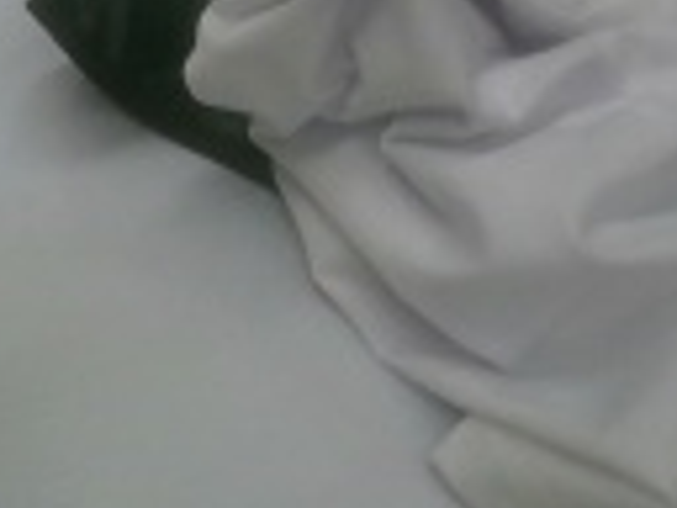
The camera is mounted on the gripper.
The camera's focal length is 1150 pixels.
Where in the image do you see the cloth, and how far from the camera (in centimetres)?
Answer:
(542,150), 25 cm
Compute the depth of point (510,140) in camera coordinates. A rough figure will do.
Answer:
25 cm.
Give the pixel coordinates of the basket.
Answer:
I can't tell, because I don't see any basket.
